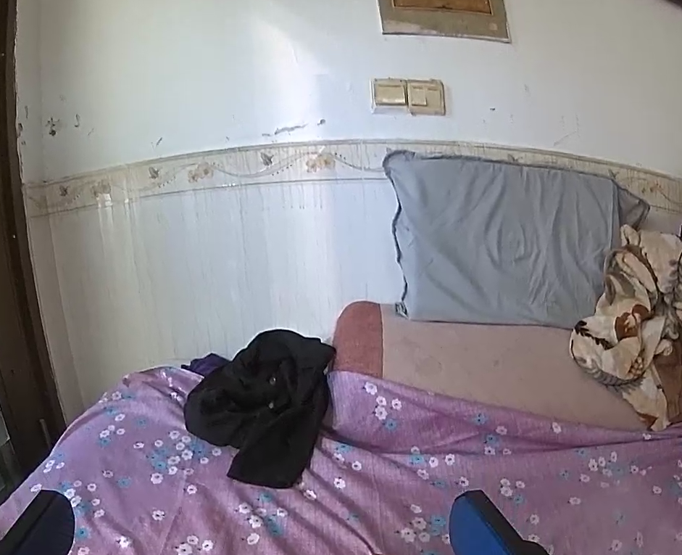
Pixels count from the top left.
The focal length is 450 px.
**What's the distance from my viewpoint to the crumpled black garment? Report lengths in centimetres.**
around 77.1 cm

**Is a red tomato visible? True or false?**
false

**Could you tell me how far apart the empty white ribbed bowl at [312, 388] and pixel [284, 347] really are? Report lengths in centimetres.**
No empty white ribbed bowl in view, so I can't say.

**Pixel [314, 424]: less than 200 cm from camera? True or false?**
true

